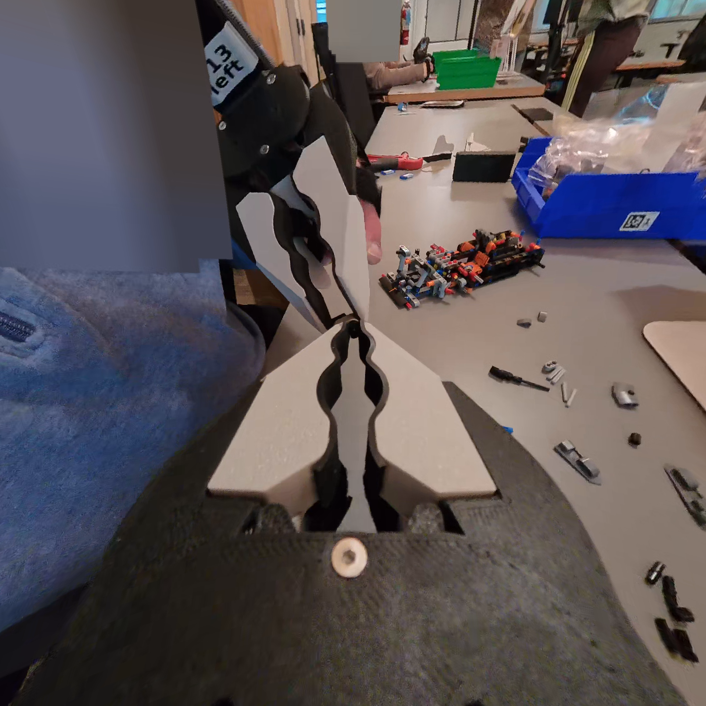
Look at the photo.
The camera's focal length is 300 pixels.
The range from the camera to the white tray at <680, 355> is 32.1 cm.
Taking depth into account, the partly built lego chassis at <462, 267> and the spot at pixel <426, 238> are 16.1 cm apart.
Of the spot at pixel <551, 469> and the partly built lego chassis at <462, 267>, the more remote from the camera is the partly built lego chassis at <462, 267>.
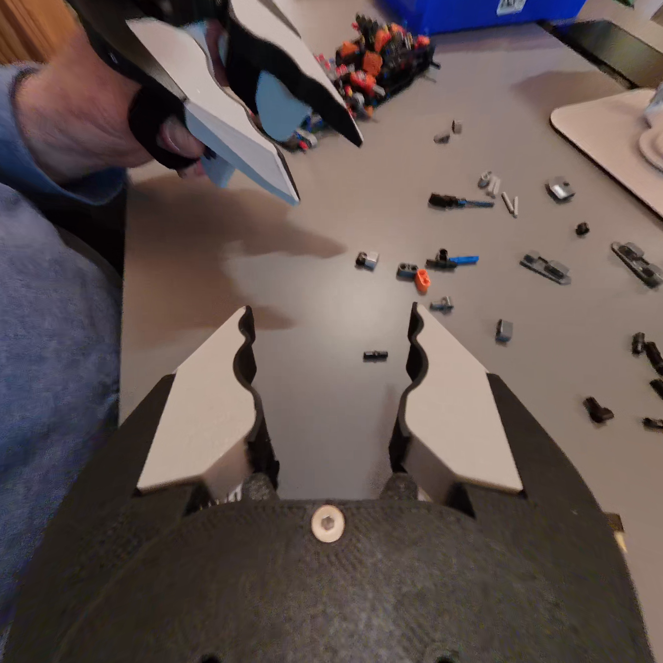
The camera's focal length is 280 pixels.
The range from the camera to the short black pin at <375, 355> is 18.7 cm.
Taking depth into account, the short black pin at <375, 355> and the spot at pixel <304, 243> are 11.4 cm apart.
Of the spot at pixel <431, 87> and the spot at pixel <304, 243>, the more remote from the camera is the spot at pixel <431, 87>.
